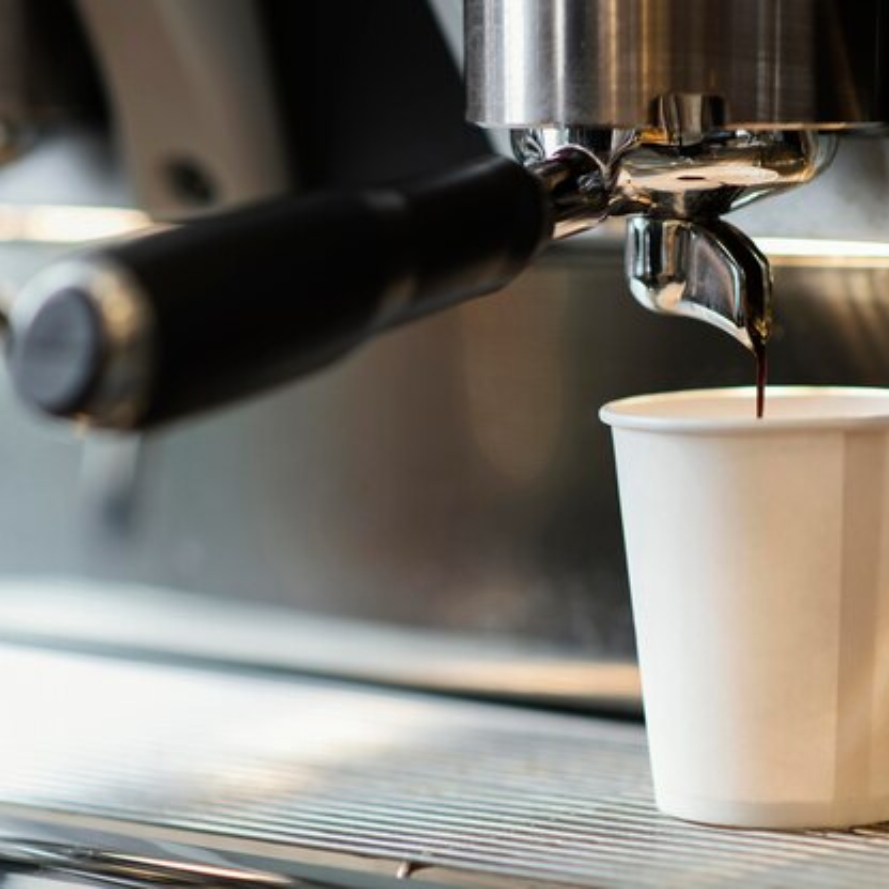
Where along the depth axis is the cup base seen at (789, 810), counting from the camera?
About 76.7 centimeters.
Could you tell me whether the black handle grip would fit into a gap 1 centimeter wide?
nope
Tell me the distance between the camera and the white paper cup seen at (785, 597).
Depth: 75.4 centimeters.
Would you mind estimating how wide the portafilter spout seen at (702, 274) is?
Roughly 2.3 centimeters.
